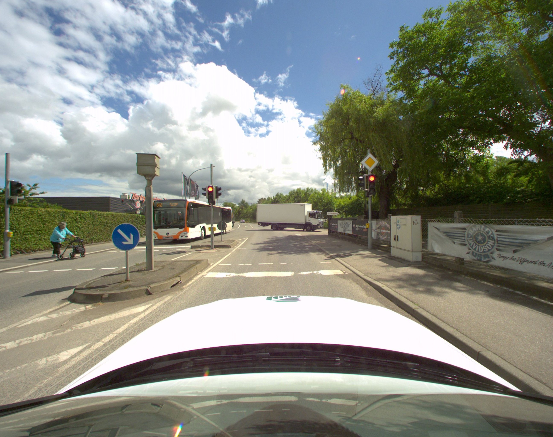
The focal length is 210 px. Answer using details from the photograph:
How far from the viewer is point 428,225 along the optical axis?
5.93 metres

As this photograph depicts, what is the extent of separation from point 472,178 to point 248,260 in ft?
65.4

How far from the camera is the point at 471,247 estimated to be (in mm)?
4609

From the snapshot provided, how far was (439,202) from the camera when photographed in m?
18.2

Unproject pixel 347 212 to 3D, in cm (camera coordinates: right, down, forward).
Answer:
(1183, -80, 3625)

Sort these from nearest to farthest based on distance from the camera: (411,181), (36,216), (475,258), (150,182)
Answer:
(475,258) < (150,182) < (36,216) < (411,181)

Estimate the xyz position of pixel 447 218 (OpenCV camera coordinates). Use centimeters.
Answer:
(1181, 11, 1465)

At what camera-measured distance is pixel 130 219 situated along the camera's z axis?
16142 millimetres

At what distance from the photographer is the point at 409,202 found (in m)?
20.2

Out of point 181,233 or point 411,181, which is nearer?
point 181,233

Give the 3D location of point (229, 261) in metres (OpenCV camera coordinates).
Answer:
(-1.83, 1.55, 7.42)

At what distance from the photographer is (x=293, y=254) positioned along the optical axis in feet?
28.3

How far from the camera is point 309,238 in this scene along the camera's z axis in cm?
1465

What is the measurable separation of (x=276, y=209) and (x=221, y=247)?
58.1 feet

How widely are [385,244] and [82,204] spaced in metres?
32.5

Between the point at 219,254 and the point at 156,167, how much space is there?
4.44 metres

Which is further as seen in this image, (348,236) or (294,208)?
(294,208)

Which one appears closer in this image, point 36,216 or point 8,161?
point 8,161

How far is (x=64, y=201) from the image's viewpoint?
2469cm

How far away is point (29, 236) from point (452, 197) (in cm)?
2692

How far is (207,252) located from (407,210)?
17901 millimetres

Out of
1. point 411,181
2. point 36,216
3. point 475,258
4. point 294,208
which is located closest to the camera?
point 475,258

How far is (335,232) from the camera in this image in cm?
1550
